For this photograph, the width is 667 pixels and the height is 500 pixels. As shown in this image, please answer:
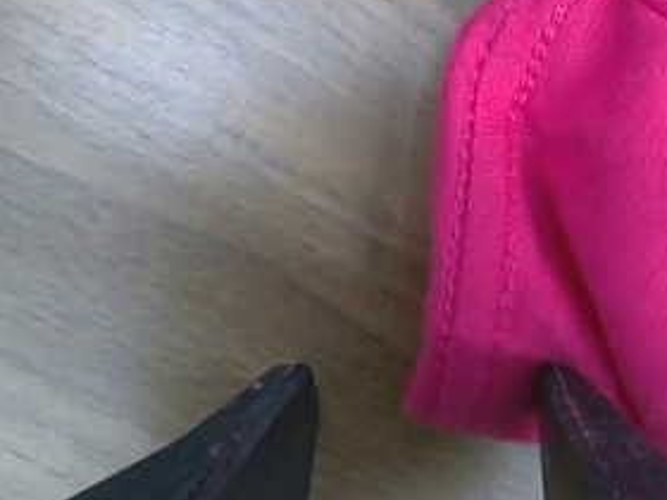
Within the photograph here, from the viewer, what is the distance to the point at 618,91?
132 millimetres

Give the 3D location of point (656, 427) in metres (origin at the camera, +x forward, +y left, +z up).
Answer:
(0.135, -0.049, -0.027)

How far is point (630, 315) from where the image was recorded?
5.27 inches

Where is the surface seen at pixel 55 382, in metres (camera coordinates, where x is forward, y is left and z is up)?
(0.154, 0.044, -0.021)

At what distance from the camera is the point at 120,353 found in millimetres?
155

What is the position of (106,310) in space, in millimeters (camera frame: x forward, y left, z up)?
(154, 36, -10)

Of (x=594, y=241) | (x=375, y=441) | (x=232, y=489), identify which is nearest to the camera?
(x=232, y=489)

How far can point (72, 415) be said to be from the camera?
15.5 cm

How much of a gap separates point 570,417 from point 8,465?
0.091m

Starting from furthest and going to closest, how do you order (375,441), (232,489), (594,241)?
(375,441)
(594,241)
(232,489)

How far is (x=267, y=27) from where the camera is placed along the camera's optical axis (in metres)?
0.152

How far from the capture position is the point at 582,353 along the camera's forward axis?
0.144 m

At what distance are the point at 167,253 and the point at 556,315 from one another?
6.3 centimetres

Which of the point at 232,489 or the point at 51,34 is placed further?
the point at 51,34

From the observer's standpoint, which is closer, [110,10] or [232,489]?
[232,489]

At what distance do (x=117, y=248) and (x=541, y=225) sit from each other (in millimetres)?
67

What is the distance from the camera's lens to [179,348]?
0.509 ft

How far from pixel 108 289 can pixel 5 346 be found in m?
0.018

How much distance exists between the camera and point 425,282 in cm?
15.6

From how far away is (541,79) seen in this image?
14.0cm

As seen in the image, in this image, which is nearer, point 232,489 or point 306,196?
point 232,489

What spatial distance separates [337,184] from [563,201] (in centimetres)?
3.7

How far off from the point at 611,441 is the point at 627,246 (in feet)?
0.126
